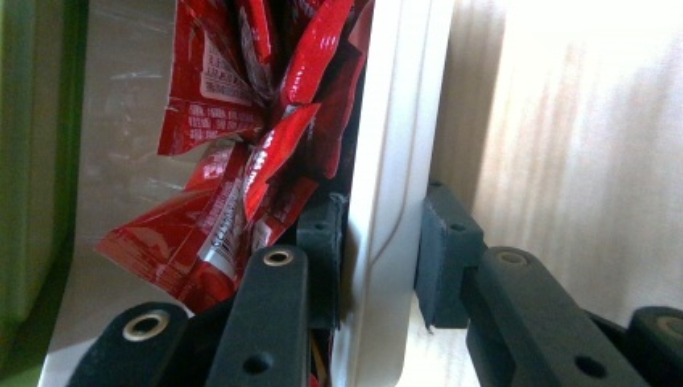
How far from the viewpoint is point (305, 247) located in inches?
3.09

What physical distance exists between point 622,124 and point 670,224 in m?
0.027

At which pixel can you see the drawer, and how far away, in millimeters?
[393,145], 81 millimeters

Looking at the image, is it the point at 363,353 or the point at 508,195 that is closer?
the point at 363,353

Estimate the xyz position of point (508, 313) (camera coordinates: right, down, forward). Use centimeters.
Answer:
(2.7, 2.0, 5.7)

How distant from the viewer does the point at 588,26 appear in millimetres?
96

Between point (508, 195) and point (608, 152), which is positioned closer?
point (608, 152)

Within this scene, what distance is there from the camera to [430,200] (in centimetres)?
8.4

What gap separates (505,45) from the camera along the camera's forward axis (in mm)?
117

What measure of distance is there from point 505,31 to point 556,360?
10.7cm

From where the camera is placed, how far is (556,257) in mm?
101

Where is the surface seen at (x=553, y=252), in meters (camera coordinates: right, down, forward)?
(0.062, 0.017, 0.102)

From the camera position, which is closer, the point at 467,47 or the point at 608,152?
the point at 608,152

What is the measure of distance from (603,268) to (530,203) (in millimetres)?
25

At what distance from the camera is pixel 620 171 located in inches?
3.50

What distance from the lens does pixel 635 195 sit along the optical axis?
0.086 m

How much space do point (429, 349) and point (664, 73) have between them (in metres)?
0.114

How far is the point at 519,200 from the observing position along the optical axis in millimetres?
111
